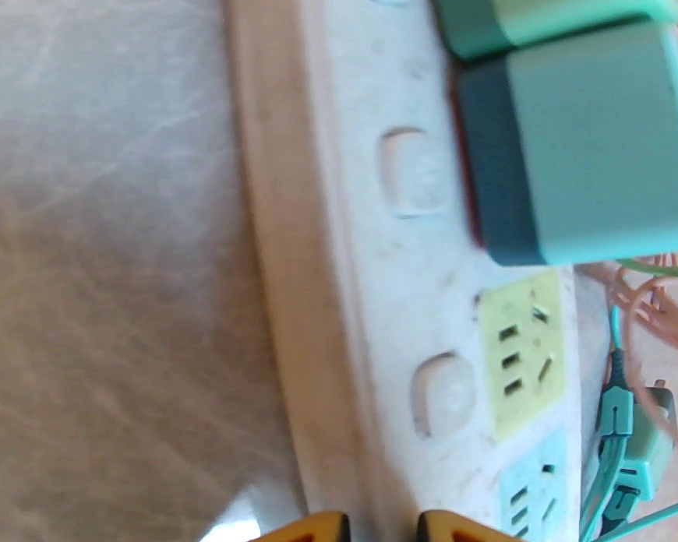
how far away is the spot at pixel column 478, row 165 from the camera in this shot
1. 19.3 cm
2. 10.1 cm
2
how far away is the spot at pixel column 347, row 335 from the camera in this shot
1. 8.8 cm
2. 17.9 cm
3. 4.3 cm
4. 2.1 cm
1
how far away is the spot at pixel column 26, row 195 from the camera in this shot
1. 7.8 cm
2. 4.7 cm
1
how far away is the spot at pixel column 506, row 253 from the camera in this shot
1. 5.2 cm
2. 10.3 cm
2
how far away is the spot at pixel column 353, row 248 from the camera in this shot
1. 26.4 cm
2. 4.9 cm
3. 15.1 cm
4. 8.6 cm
4
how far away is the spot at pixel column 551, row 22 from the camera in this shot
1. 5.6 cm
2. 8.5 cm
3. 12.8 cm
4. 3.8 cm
2
